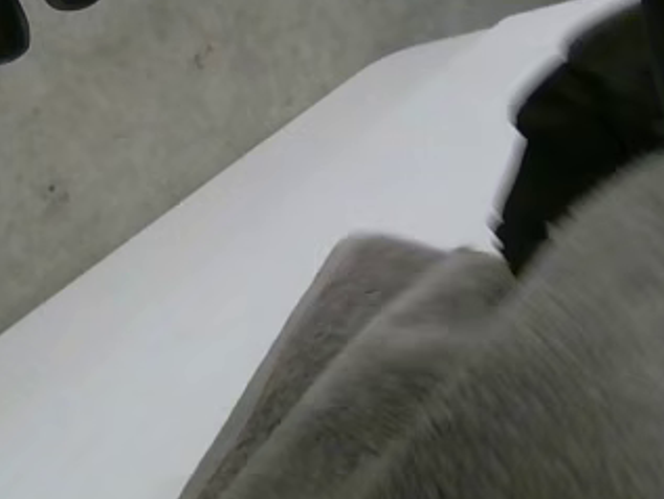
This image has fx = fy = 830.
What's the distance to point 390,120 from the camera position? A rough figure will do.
about 70 centimetres

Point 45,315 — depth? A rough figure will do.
about 67 centimetres

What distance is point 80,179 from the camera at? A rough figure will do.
about 73 centimetres

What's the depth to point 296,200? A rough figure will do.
about 63 centimetres

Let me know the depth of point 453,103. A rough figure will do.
about 66 centimetres

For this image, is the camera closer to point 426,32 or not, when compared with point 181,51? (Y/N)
N

